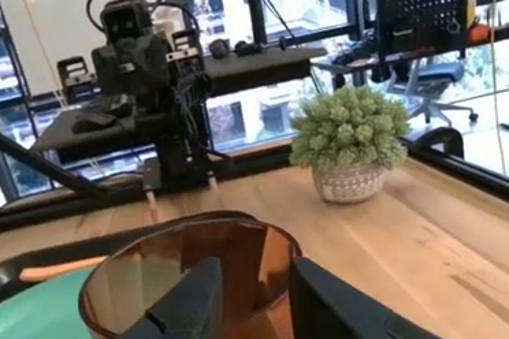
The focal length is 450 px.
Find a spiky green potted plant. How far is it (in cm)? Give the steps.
Location: (350, 127)
Opposite edges: (350, 86), (350, 201)
Span in the image = 201 - 86 = 115 px
Real span ≈ 14.6 cm
Distance from the camera = focal length * real span / span in the image = 450 * 14.6 / 115 = 57.1 cm
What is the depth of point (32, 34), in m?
2.913
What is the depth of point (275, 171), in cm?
76.7
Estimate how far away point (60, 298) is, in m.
0.452
